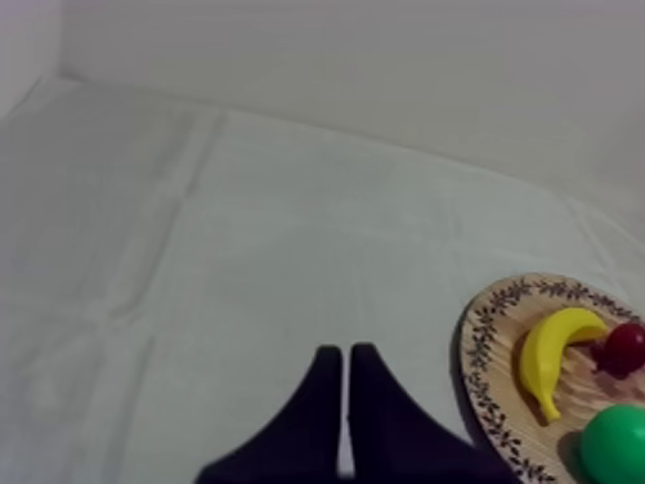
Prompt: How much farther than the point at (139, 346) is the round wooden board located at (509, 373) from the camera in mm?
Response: 55mm

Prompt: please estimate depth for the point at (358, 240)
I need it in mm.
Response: 491mm

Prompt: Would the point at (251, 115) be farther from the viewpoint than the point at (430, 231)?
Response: yes

